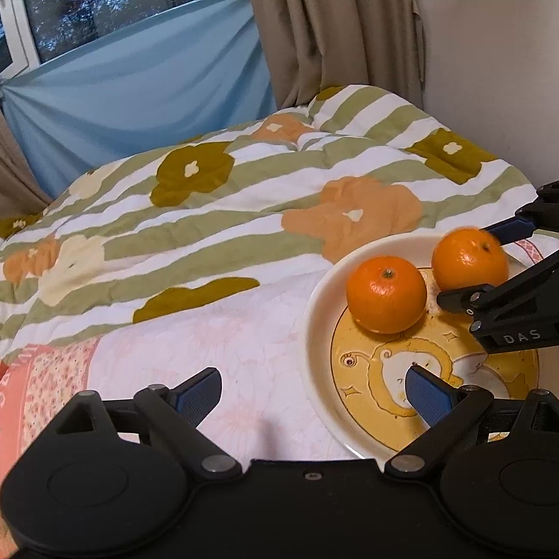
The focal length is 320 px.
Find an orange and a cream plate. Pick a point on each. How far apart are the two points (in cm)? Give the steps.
Orange: at (387, 290), depth ≈ 21.2 cm
Cream plate: at (353, 371), depth ≈ 22.1 cm
Difference across the image ≈ 6.1 cm
Depth difference = 22.1 - 21.2 = 0.9 cm
Total distance = sqrt(difference across the image^2 + depth difference^2) = sqrt(6.1^2 + 0.9^2) = 6.2 cm
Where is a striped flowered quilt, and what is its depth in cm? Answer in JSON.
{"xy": [195, 222], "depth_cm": 66.5}
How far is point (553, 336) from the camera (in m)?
0.115
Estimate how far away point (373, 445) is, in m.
0.174
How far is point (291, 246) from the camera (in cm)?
58.0
